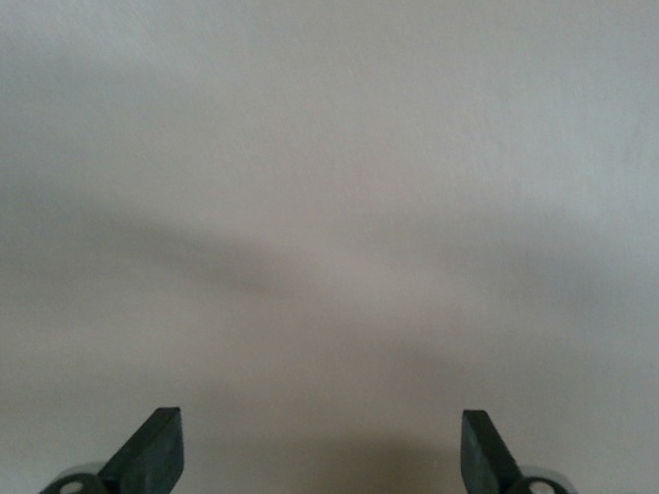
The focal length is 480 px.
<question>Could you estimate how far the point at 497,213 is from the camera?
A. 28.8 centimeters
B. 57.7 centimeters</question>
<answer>A.</answer>
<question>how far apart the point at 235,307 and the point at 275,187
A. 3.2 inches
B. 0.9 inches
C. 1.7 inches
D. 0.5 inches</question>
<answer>A.</answer>
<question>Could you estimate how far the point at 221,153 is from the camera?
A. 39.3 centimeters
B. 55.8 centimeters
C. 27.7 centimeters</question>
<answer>C.</answer>
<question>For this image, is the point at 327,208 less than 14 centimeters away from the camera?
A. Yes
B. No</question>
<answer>B.</answer>
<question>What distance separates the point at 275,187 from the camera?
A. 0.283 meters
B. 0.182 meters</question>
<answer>A.</answer>
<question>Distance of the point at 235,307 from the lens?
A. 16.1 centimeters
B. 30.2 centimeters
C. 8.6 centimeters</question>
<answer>B.</answer>
